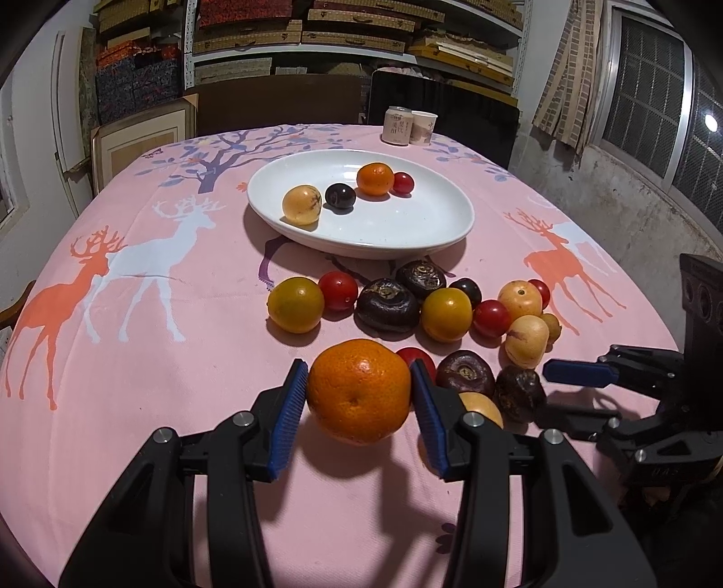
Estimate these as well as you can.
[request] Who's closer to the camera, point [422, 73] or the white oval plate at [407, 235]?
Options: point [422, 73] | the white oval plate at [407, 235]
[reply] the white oval plate at [407, 235]
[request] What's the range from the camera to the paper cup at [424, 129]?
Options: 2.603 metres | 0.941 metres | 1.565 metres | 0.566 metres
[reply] 0.566 metres
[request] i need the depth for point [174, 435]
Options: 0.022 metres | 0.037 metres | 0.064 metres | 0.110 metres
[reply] 0.064 metres
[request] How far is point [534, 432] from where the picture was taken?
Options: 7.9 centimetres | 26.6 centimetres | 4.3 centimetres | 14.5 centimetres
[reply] 14.5 centimetres
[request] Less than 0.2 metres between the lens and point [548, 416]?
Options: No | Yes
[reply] Yes
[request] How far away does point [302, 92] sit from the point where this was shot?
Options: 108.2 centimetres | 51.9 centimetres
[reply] 108.2 centimetres
